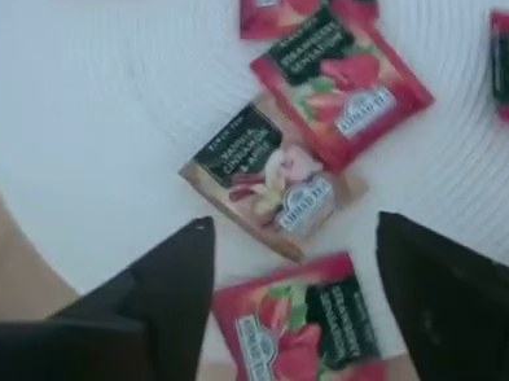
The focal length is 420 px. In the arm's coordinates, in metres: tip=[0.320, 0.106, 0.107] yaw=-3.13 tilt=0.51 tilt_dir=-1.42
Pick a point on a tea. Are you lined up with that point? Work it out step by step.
Tea: pixel (334, 90)
Going straight down, the gripper lands at: (290, 222)
Gap right in the image ≈ 0.024 m
Gap up in the image ≈ 0.067 m
Image right, in the arm's axes = (cos(yaw), sin(yaw)) = (cos(-3.13), sin(-3.13)) = (-1.000, -0.012)
Image up, in the arm's axes = (-sin(yaw), cos(yaw)) = (0.012, -1.000)
Move = gap right × image right + gap up × image up = 0.024 × (-1.000, -0.012) + 0.067 × (0.012, -1.000) = (-0.023, -0.067) m
Goal = tip + move = (0.320, 0.106) + (-0.023, -0.067) = (0.297, 0.039) m
Length of the move = √((-0.023)² + (-0.067)²) = 0.071 m
Lined up (within 0.02 m)? 0.071 ≥ 0.02, so no
